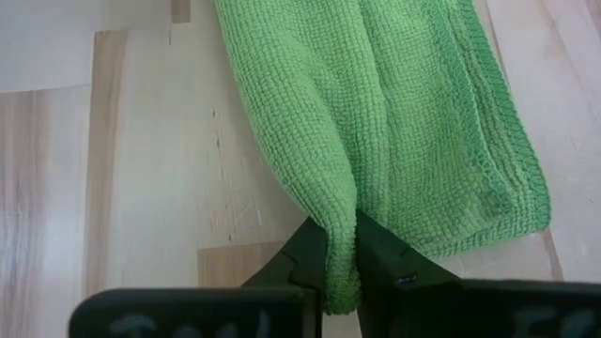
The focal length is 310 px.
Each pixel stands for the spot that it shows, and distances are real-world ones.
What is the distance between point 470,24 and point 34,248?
0.182m

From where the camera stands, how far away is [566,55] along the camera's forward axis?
11.6cm

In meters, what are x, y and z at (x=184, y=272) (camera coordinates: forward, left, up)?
(0.102, 0.039, -0.034)

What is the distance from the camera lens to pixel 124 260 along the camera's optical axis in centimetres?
10.3

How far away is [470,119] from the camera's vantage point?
112 millimetres

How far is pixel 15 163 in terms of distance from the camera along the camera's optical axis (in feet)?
0.360

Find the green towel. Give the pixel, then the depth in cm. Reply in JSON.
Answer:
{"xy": [339, 221], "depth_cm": 9.3}

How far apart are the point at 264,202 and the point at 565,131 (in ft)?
0.367

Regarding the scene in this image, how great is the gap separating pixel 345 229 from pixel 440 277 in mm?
35

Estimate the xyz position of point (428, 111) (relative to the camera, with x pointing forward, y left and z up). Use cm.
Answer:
(11.5, -4.8, 2.3)

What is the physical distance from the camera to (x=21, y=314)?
100 mm

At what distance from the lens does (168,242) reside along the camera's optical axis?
104 millimetres

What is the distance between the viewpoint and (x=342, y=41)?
114 millimetres

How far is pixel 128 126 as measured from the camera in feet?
0.367

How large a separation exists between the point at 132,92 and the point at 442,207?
0.120 m
